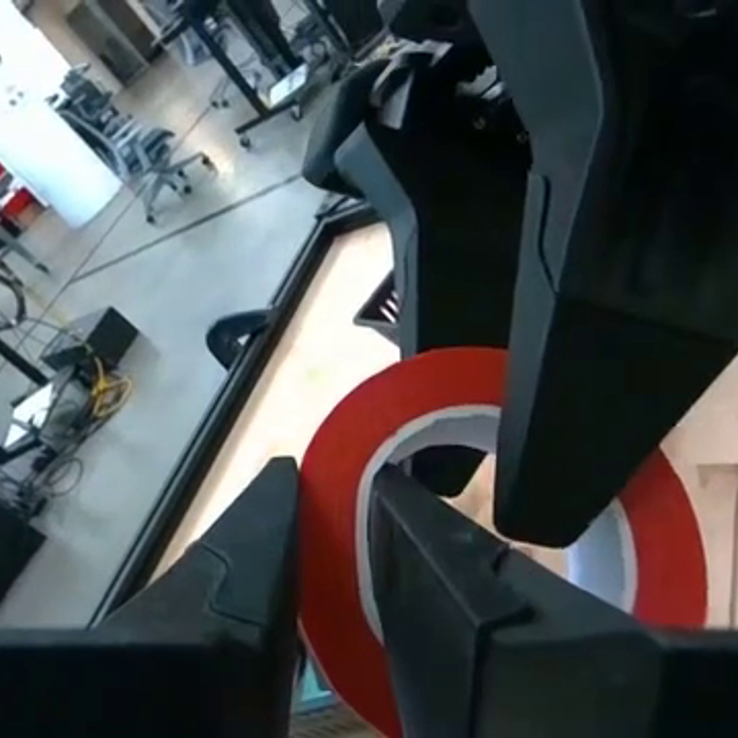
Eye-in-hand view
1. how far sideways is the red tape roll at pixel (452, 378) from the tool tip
right: 1.9 centimeters
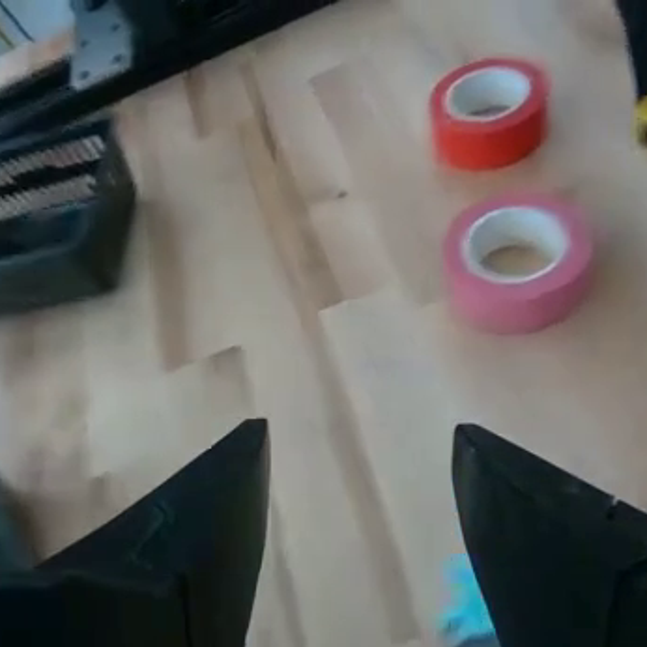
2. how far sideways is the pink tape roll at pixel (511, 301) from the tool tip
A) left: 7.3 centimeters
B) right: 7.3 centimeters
B
